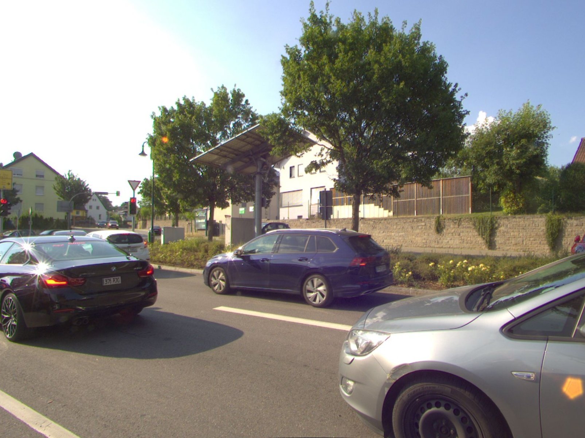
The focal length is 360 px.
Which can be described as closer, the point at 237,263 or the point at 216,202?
the point at 237,263

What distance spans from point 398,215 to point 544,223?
426 inches

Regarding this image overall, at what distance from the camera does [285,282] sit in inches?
286

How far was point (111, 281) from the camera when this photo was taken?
207 inches

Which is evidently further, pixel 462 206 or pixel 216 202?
pixel 462 206

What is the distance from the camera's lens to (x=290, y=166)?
43407 mm

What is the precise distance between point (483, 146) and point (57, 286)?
2071cm

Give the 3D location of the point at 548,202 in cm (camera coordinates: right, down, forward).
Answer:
(1417, -91, 1924)

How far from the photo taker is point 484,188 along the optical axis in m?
24.7

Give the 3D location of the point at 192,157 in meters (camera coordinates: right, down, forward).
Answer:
(-4.87, -2.89, 17.92)

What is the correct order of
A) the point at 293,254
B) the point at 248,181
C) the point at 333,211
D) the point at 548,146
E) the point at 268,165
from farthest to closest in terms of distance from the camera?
the point at 548,146 > the point at 248,181 > the point at 268,165 > the point at 333,211 > the point at 293,254

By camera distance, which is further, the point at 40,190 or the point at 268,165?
the point at 40,190

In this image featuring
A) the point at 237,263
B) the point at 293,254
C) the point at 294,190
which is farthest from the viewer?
the point at 294,190

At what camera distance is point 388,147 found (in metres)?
9.81

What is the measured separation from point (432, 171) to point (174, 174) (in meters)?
11.5

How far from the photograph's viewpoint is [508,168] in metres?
21.3

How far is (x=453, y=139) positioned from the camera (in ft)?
29.9

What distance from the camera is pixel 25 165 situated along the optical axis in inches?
2404

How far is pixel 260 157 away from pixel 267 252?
8206 mm

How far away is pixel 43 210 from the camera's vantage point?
2447 inches

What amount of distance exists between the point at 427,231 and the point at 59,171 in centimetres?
6382

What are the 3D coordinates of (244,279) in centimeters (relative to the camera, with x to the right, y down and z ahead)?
(-104, 127, 787)

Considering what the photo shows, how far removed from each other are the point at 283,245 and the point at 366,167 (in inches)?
187
